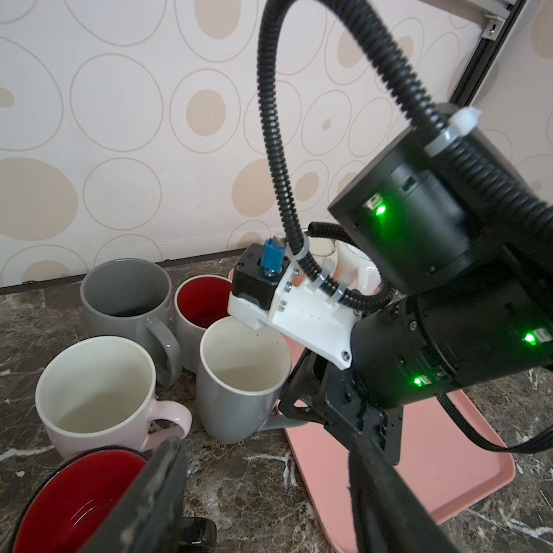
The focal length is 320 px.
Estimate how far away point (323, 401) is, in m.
0.184
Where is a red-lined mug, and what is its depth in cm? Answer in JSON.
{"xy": [203, 305], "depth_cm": 40.5}
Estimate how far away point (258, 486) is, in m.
0.072
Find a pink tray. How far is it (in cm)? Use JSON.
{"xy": [455, 461], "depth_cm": 37.2}
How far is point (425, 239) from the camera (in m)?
0.139
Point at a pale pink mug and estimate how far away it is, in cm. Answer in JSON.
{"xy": [98, 388], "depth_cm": 27.8}
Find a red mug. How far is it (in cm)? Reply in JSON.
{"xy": [78, 500], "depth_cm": 23.2}
